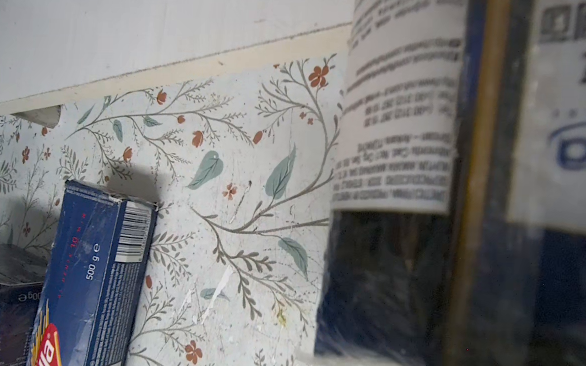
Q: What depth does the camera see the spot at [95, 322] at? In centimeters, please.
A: approx. 21.5 cm
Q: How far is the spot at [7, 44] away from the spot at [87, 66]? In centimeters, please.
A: approx. 12.3 cm
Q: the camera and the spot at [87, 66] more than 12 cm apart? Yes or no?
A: yes
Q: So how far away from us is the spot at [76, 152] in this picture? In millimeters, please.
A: approx. 317 mm
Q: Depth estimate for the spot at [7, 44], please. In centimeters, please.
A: approx. 27.0 cm
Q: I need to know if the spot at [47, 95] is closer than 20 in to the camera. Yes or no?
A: yes
